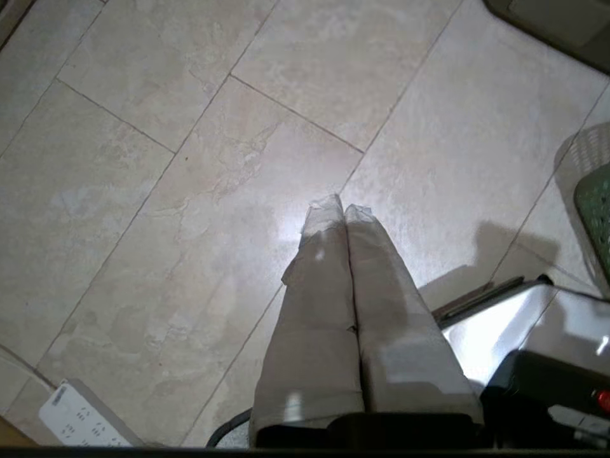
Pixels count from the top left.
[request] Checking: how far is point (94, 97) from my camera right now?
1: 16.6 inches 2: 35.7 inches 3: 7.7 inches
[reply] 2
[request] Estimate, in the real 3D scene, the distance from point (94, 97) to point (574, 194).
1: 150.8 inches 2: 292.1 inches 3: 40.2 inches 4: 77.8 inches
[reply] 3
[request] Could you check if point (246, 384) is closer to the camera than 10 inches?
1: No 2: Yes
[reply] 1
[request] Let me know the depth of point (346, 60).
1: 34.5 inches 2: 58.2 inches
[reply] 1
